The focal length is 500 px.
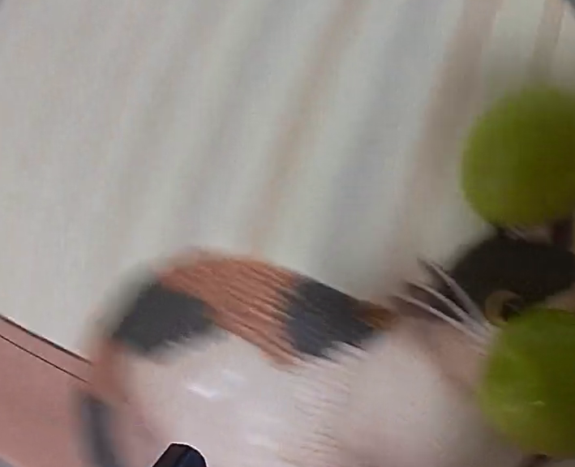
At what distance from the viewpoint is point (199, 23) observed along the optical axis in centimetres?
24.3

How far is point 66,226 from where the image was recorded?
0.25m

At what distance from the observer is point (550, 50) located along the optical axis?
0.20 metres

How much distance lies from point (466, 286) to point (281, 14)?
158mm

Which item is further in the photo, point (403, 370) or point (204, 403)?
point (204, 403)

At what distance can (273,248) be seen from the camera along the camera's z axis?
0.706ft

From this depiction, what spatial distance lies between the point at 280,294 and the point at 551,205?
11.6 centimetres

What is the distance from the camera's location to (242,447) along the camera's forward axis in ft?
0.68

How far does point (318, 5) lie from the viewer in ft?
0.75

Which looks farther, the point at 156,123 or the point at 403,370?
the point at 156,123

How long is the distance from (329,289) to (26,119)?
8.33 inches

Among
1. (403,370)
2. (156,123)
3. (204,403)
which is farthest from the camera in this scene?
(156,123)

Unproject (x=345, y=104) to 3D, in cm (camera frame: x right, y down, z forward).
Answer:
(2.4, -5.8, 21.6)

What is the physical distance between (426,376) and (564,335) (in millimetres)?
62

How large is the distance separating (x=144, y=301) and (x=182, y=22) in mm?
143

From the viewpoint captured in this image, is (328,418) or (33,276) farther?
(33,276)

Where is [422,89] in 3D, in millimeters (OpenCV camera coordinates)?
(56, -65, 208)

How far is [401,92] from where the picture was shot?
8.27 inches

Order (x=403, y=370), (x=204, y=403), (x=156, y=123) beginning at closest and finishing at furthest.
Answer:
(x=403, y=370)
(x=204, y=403)
(x=156, y=123)

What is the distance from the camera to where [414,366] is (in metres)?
0.19

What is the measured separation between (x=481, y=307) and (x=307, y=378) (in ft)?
0.26

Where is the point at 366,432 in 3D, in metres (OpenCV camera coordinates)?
(0.031, 0.083, 0.194)

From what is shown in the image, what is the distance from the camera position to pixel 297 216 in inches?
8.44
